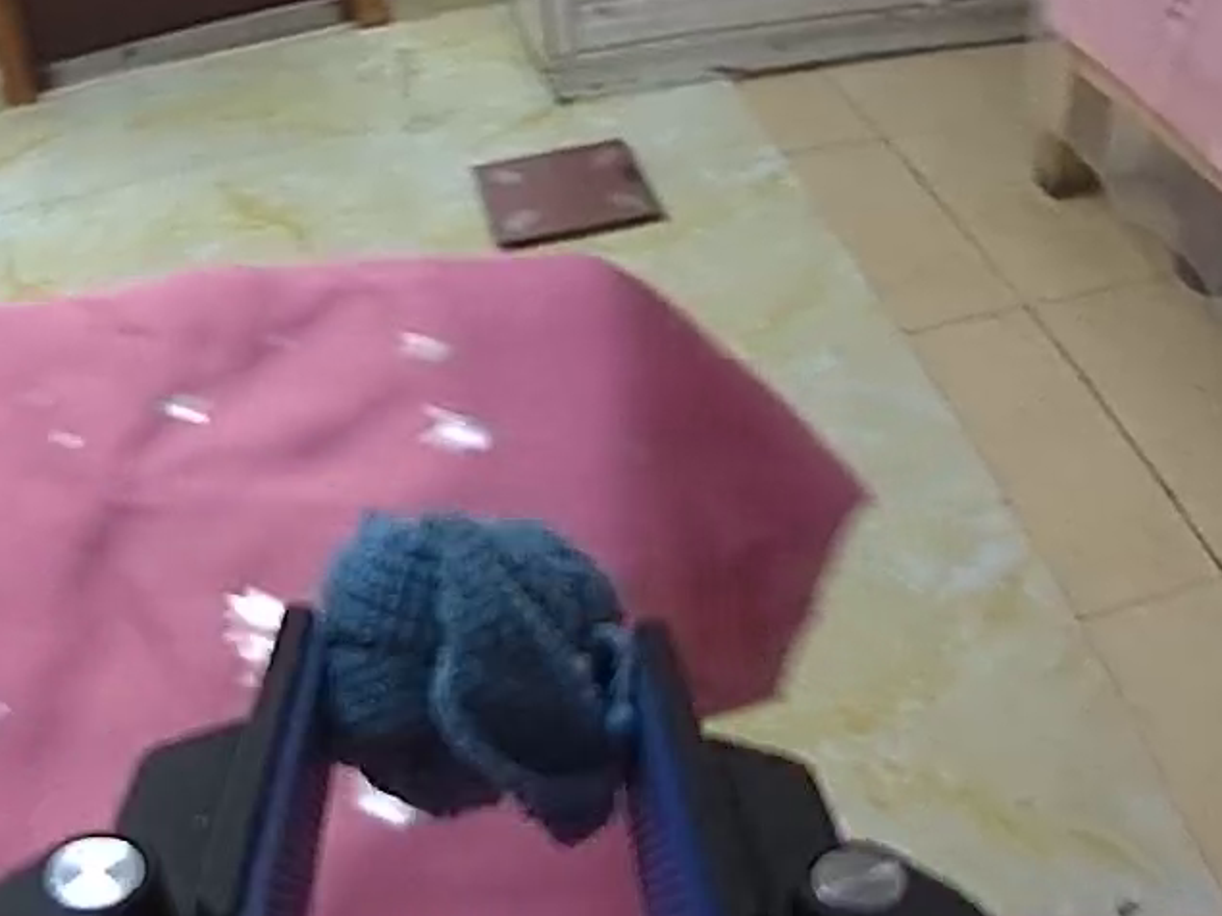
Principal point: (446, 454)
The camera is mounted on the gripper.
1. Where is the blue yarn ball located with respect to the camera? Answer as x, y, z in m, with axes x right, y down, z forward.
(0.000, 0.024, 0.101)
